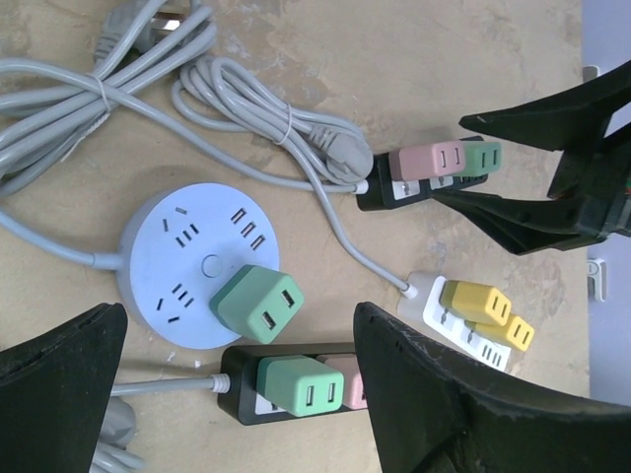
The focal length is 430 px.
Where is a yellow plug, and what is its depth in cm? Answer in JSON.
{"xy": [475, 301], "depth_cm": 36.7}
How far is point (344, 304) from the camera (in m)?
0.377
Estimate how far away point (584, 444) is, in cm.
4.7
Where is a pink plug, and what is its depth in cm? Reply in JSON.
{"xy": [426, 162], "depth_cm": 32.9}
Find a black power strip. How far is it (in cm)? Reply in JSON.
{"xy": [243, 357], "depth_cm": 29.7}
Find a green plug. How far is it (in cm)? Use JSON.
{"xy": [257, 303], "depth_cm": 24.3}
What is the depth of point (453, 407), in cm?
7.4
